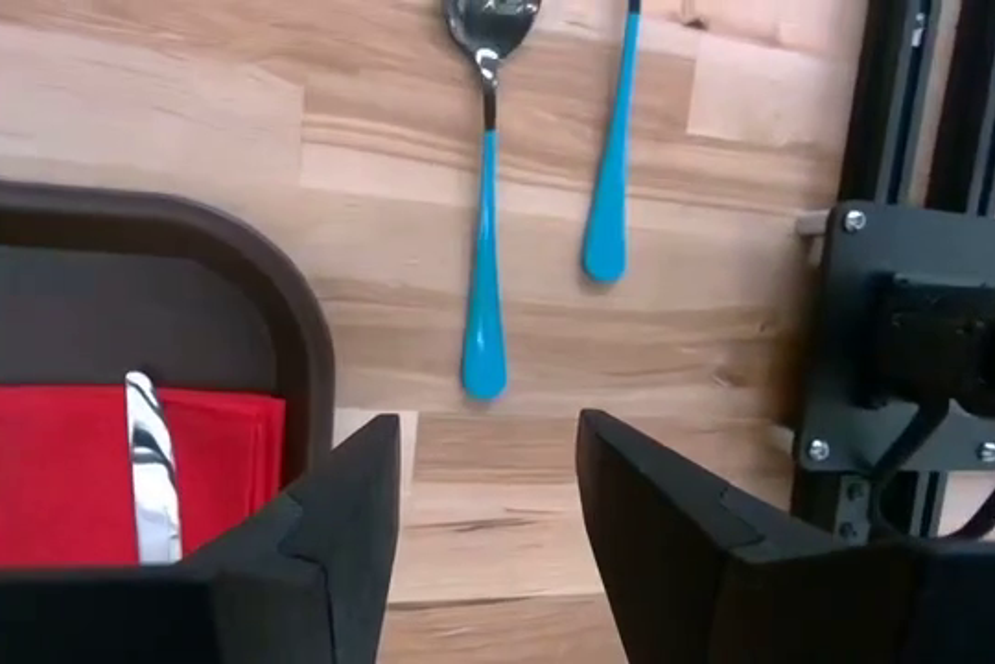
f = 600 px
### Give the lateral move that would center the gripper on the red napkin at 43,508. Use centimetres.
left 15.3

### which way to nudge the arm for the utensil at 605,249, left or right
right

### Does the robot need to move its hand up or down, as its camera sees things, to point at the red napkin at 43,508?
down

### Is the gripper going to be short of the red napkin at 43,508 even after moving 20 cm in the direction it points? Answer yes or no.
No

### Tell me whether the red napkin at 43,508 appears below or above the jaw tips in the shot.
Below

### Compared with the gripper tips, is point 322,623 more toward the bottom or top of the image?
Bottom

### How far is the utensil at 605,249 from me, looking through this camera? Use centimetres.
26.3

